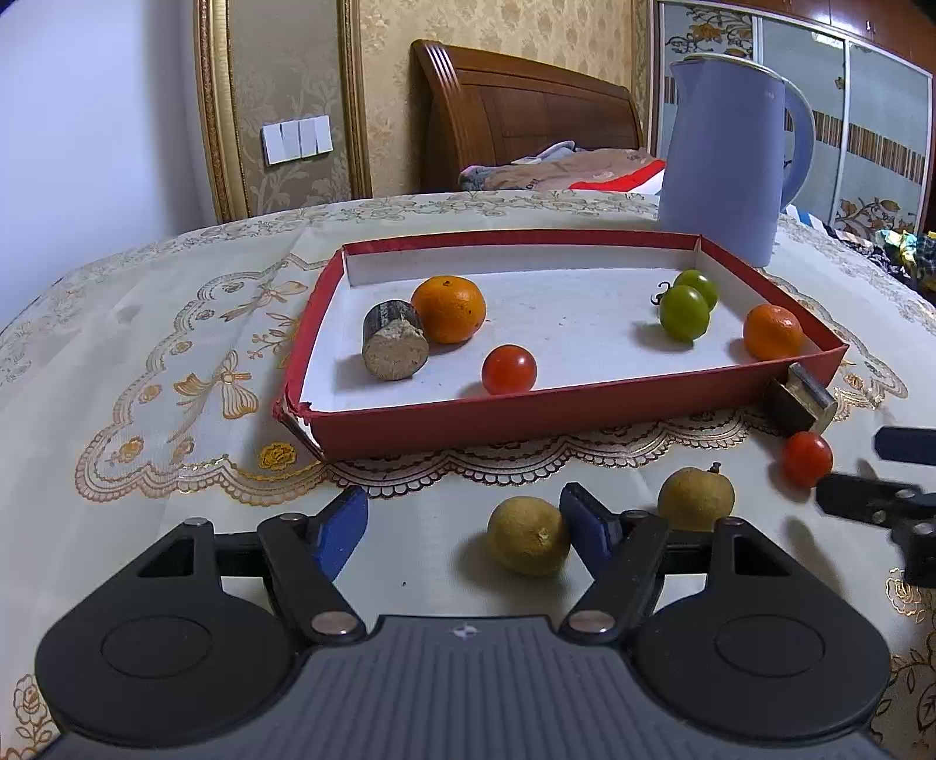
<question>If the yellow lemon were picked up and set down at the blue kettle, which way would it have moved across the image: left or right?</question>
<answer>Right</answer>
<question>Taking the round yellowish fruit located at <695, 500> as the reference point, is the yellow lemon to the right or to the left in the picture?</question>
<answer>Left</answer>
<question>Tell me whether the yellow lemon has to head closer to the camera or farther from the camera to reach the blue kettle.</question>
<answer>Farther</answer>
